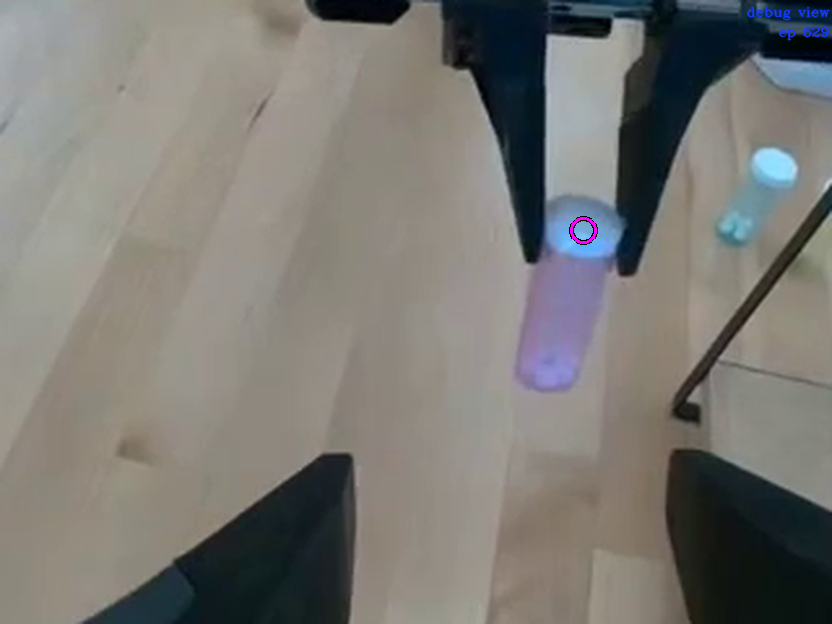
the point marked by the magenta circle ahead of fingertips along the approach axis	6.3in
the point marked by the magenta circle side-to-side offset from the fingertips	right: 1.2in
